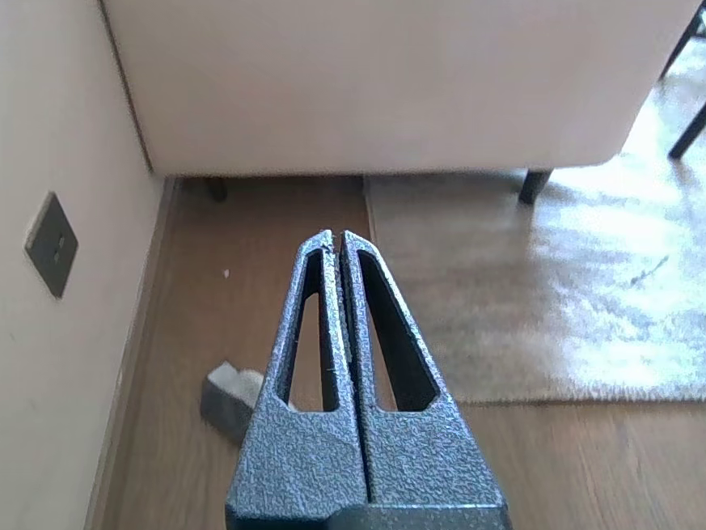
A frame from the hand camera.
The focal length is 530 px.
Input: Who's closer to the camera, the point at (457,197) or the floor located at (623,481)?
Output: The floor located at (623,481).
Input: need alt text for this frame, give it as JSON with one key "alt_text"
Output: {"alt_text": "Wrist camera view of dark gripper fingers above a wood-look floor, with a pale sofa-like piece of furniture, a rug and a wall outlet plate nearby"}
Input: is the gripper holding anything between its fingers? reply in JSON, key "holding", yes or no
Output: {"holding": "no"}
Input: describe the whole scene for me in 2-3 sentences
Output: A dark, textured two-finger gripper points out over a brown wood-look floor beside a pale wall with a dark outlet plate. Ahead is a large pale upholstered piece on short dark legs, with a shiny greyish rug on the right. A small grey and whitish object lies on the floor, partly behind the gripper.
